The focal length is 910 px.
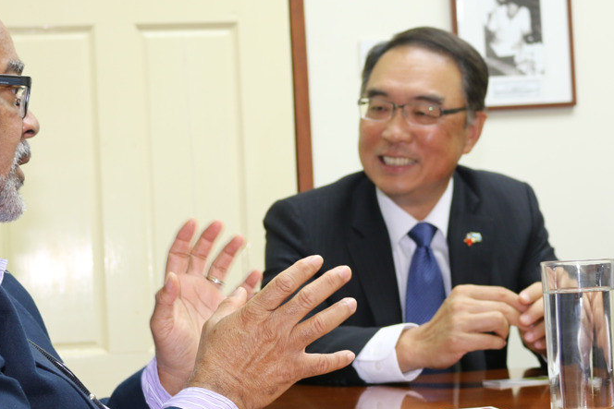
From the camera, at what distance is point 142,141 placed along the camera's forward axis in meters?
3.22

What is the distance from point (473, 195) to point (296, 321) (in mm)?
1474

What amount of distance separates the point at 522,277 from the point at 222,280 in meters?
1.06

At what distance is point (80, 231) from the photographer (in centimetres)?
314

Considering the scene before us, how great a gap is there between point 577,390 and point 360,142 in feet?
4.64

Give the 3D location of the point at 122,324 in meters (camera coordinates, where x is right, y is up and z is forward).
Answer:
(-0.65, -0.42, 3.14)

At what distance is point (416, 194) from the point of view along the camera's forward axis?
7.80 feet

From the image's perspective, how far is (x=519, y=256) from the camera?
2317mm

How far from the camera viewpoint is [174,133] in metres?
3.24

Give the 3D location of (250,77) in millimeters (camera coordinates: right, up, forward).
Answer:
(-207, 461, 3304)

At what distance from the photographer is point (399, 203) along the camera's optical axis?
7.79 ft

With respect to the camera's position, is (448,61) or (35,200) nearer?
(448,61)

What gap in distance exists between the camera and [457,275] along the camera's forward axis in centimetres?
222

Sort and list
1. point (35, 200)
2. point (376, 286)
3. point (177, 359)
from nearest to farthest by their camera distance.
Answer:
point (177, 359) → point (376, 286) → point (35, 200)

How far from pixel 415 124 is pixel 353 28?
1129mm

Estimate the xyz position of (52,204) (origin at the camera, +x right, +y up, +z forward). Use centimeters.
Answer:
(-90, 0, 313)

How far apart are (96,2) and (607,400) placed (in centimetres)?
260

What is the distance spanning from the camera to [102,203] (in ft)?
10.4

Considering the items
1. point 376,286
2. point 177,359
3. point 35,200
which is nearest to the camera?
point 177,359

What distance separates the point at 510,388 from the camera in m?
1.53

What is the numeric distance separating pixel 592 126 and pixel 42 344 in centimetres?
277

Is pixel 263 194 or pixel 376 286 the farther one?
pixel 263 194

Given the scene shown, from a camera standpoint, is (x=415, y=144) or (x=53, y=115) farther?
(x=53, y=115)
